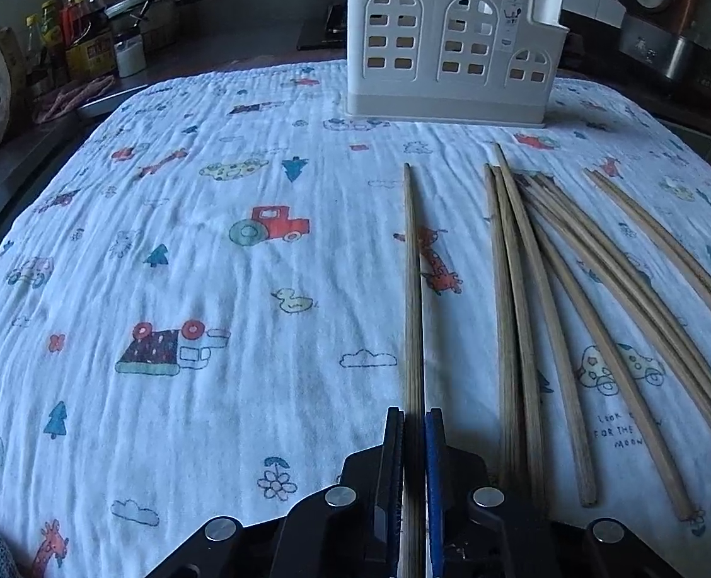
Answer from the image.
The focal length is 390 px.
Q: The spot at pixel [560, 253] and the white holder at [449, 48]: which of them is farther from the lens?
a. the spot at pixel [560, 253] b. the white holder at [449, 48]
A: b. the white holder at [449, 48]
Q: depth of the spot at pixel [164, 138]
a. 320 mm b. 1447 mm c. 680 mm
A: a. 320 mm
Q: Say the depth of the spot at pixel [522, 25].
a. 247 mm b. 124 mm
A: a. 247 mm
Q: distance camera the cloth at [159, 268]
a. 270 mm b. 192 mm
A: b. 192 mm
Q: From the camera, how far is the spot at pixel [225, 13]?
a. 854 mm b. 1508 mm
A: a. 854 mm
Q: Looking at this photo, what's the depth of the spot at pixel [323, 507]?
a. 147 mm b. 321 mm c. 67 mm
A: c. 67 mm
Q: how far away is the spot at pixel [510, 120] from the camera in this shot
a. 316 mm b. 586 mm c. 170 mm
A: a. 316 mm
